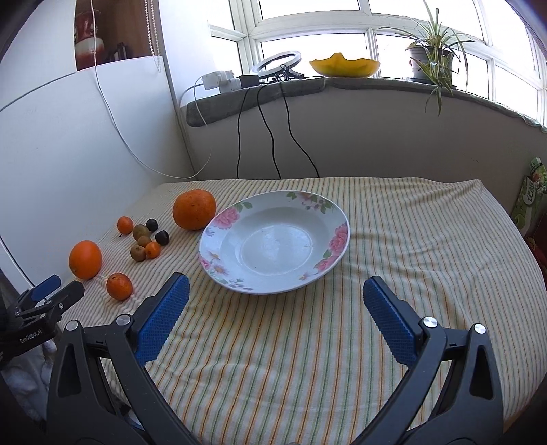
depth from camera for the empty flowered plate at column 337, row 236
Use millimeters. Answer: 222 millimeters.
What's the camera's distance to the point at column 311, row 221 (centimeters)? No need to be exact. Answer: 27 centimeters.
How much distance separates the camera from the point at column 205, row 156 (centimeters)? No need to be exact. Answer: 65 centimeters.
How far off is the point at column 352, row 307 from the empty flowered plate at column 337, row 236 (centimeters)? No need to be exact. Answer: 8 centimeters.
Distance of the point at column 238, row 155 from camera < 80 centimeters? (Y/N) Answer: Y.
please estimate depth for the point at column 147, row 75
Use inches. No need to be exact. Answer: 16 inches.
